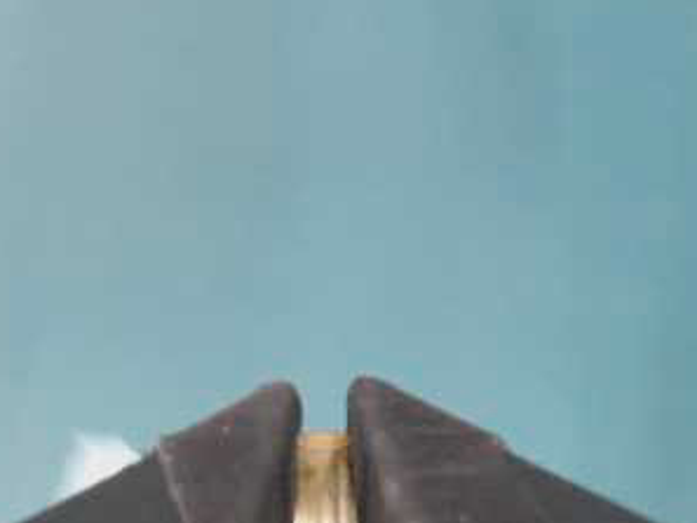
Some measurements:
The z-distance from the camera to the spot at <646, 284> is 0.245 m.
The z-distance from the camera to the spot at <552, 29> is 0.249 m.
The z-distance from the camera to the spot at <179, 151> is 0.247 m.
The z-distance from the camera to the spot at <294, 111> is 0.248 m.
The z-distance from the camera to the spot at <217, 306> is 0.245 m.
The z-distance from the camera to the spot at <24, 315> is 0.245 m.
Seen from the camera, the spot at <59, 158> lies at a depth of 0.247 m.
